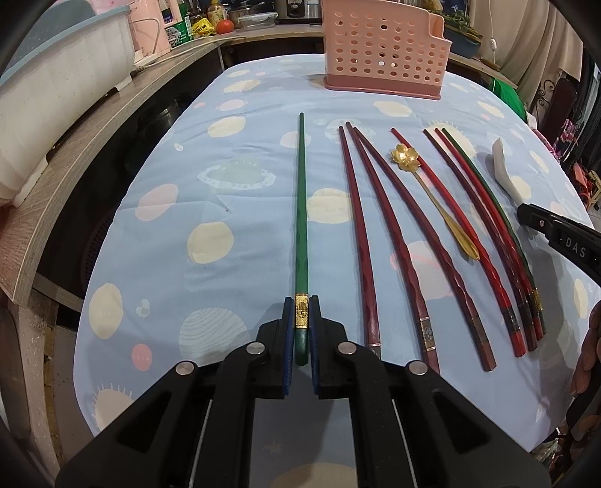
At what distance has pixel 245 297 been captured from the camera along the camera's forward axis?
13.3 centimetres

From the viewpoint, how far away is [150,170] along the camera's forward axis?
20.8 centimetres

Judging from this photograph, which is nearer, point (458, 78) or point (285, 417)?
point (285, 417)

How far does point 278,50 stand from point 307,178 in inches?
29.07

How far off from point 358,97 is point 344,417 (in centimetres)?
33.3

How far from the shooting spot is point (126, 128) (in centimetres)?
41.9

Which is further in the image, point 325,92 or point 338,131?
point 325,92

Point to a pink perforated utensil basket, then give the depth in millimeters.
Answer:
[382, 52], 214 millimeters

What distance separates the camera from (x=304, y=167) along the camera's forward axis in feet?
0.603

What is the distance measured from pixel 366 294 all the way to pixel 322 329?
0.048 metres

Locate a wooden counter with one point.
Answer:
(86,138)

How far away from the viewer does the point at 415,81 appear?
0.803 ft

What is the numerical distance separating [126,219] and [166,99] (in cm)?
48.1

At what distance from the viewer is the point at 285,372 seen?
6.9 centimetres

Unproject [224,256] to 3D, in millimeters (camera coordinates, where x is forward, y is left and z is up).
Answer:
(148, 51, -9)

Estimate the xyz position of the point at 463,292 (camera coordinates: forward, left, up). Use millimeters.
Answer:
(120, -105, -32)

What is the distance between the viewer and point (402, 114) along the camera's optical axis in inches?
9.07

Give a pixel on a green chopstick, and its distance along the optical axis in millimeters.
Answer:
[301, 210], 161 millimeters

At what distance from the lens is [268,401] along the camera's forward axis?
0.335ft

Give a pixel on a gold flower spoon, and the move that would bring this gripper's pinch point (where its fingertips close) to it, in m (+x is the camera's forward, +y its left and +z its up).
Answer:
(406,158), offset (0.049, -0.093, 0.110)

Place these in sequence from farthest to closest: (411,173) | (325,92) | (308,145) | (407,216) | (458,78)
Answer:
(458,78), (325,92), (308,145), (411,173), (407,216)
